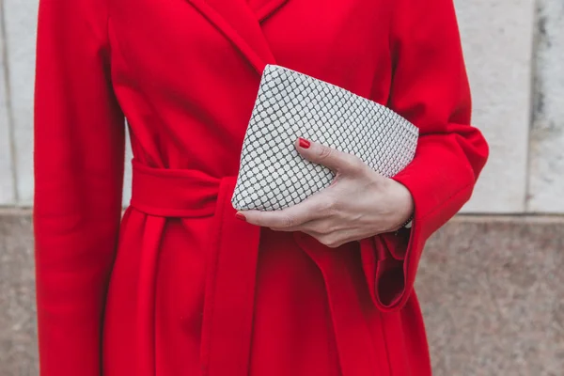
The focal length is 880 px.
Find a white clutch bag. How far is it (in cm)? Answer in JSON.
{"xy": [314, 123], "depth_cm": 87.9}
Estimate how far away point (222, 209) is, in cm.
96.4
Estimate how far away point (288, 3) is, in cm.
95.2
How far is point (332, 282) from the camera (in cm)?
97.4
